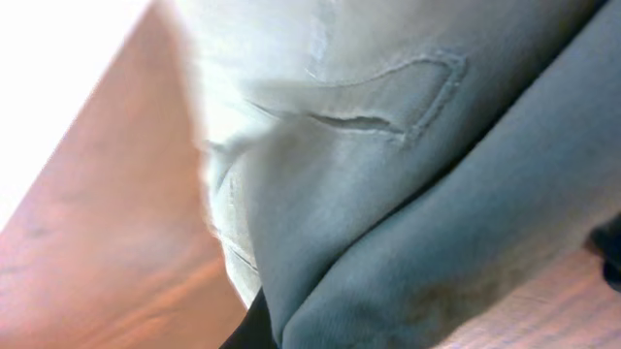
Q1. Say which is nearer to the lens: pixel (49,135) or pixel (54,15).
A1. Pixel (54,15)

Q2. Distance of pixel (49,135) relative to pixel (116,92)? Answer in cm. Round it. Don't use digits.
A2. Seventeen centimetres

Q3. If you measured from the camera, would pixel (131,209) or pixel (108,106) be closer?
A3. Pixel (131,209)

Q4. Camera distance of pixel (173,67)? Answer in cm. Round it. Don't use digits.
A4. Thirty-four centimetres

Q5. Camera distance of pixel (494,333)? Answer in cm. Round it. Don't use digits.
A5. Sixteen centimetres

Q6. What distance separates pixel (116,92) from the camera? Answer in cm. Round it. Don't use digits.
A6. Forty-one centimetres

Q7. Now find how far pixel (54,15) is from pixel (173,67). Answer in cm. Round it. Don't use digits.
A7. Sixteen centimetres

